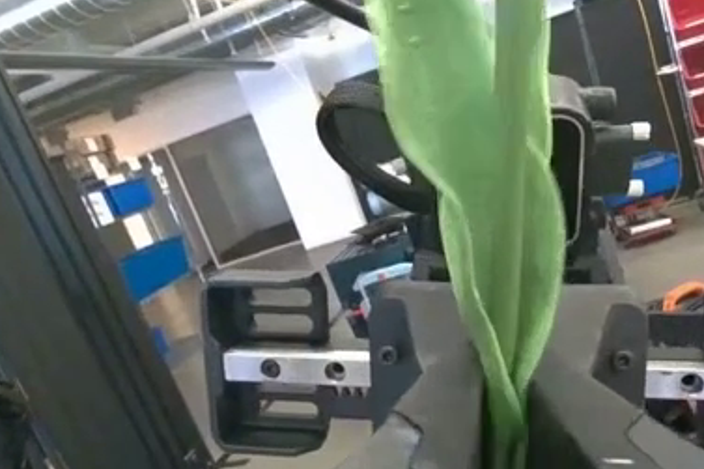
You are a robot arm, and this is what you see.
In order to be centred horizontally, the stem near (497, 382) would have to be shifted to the left.
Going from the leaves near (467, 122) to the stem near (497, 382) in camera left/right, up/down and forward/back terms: 4 mm right, 37 mm down and 2 mm forward.
